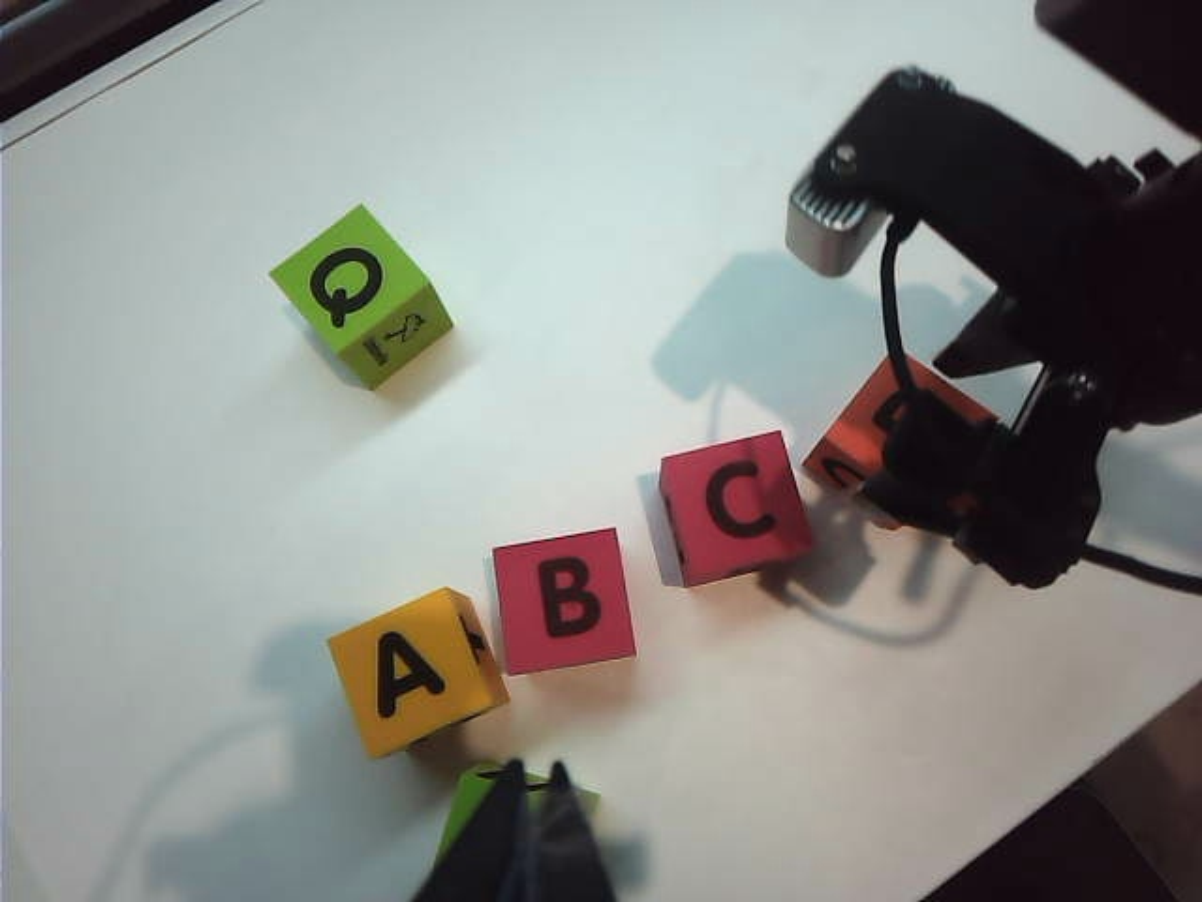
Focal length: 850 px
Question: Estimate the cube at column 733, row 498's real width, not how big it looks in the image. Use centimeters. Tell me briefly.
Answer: Roughly 5.2 centimetres.

